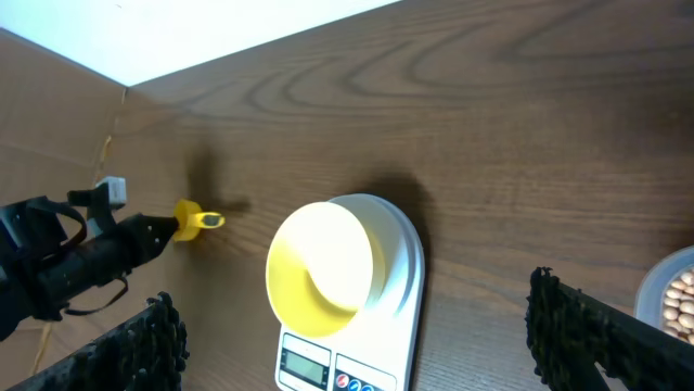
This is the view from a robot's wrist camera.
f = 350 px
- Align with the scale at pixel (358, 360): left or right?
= right
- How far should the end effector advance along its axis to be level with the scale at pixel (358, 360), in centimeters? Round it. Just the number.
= 17
